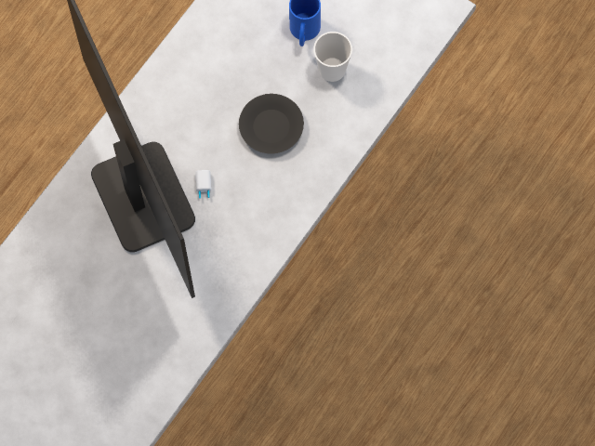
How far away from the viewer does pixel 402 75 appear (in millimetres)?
4254

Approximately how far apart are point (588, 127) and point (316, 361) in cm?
99.0

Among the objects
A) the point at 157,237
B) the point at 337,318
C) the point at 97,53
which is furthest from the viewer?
the point at 337,318

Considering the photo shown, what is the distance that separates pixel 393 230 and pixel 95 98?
2.938ft

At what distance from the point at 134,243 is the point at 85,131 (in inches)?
45.13

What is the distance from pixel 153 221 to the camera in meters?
4.133

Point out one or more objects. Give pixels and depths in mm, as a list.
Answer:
- plug [203, 182]: 4150 mm
- cup [332, 55]: 4255 mm

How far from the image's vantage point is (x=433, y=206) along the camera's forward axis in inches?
201.60

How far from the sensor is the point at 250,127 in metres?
4.207

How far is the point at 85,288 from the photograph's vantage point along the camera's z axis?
4094 mm

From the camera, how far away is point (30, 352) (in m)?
4.047

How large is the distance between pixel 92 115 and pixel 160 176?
3.598 feet

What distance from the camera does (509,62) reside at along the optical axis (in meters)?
5.260

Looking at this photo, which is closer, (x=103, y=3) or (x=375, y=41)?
(x=375, y=41)

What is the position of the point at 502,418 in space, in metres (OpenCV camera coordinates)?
(0.527, 0.503, 4.925)

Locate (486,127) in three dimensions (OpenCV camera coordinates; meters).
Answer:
(0.513, -0.259, 5.196)

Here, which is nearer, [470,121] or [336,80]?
[336,80]

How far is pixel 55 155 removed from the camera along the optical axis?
517.8cm
